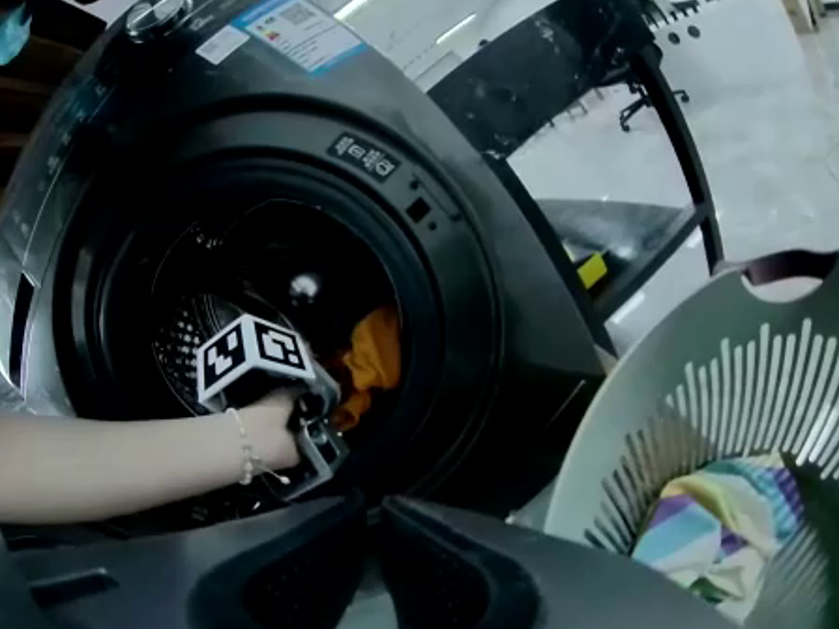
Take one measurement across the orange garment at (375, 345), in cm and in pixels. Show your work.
Real span ≈ 14.5 cm
Opposite edges: (362, 414), (383, 308)
Span in the image = sqrt((383 - 362)^2 + (414 - 308)^2) = 108 px
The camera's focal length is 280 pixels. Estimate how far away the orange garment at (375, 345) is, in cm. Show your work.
Distance = focal length * real span / span in the image = 280 * 14.5 / 108 = 37.6 cm
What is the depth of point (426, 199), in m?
0.23
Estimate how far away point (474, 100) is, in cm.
30.2
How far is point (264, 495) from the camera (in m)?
0.33
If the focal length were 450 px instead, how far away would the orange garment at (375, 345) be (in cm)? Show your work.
Distance = focal length * real span / span in the image = 450 * 14.5 / 108 = 60.4 cm
